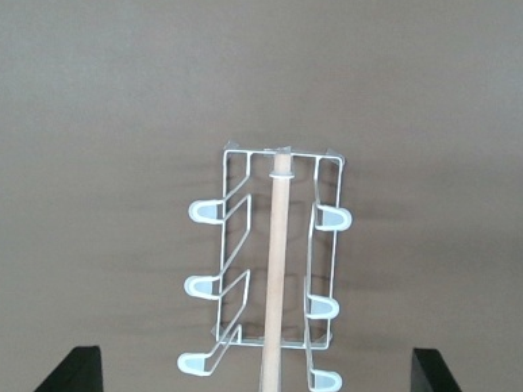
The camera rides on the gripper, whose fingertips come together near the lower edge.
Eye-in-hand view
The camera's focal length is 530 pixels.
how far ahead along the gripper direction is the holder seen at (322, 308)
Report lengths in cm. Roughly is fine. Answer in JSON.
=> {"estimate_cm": 29}
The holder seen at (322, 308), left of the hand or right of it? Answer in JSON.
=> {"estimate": "right"}
